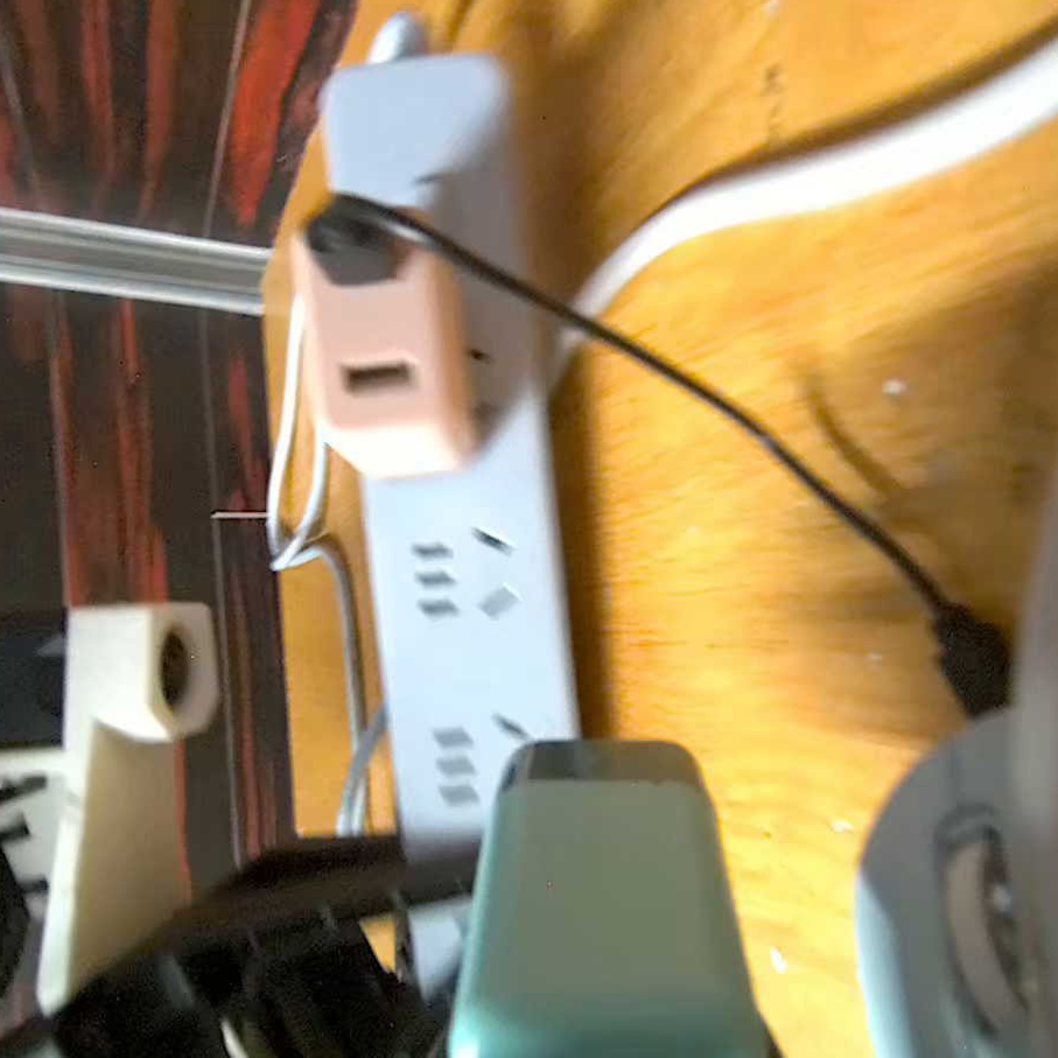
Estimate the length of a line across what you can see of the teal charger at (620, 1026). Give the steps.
Real span ≈ 2.6 cm
Edge pixels: (451, 1024), (767, 1028)
Span in the image = √((767 − 451)² + (1028 − 1024)²) = 316 px
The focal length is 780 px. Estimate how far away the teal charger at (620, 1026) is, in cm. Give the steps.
Depth = focal length × real span ÷ span in the image = 780 × 2.6 ÷ 316 = 6.4 cm
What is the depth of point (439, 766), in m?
0.177
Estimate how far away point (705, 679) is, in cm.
16.3
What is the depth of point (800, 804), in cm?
14.2
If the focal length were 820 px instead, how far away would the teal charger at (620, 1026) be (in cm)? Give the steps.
Depth = focal length × real span ÷ span in the image = 820 × 2.6 ÷ 316 = 6.7 cm
